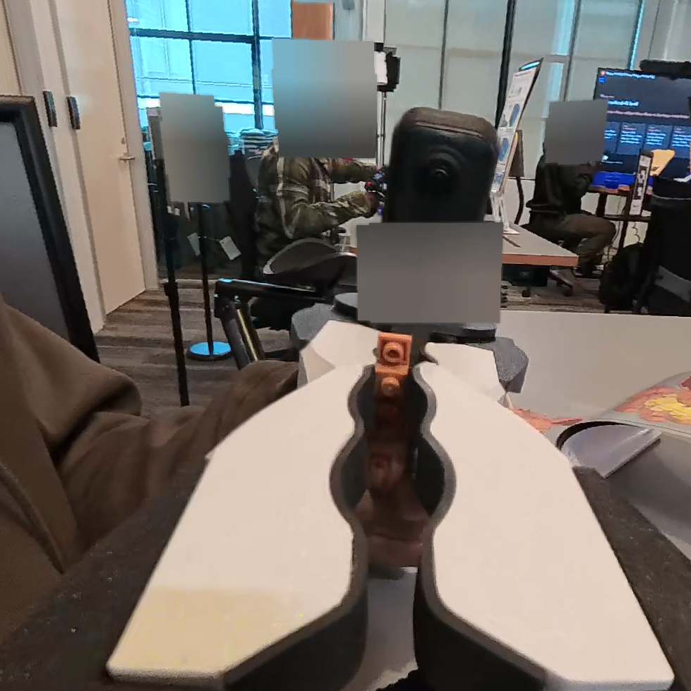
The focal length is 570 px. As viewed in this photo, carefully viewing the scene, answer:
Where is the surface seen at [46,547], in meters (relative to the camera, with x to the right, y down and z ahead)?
(-0.136, 0.095, 0.266)

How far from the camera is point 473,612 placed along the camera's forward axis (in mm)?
66

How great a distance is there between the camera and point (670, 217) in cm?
225.6

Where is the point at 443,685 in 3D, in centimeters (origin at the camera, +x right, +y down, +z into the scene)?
(1.3, 4.5, 6.9)

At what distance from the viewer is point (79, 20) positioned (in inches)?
136.11

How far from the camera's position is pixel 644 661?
59 mm

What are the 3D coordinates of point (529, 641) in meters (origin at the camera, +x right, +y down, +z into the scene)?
(0.022, 0.036, 0.063)

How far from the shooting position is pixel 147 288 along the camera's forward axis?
4506 mm

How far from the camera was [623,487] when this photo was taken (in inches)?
13.69

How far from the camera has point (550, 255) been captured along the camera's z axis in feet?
6.131

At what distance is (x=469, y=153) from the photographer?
236 mm

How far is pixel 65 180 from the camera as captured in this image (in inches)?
122.84
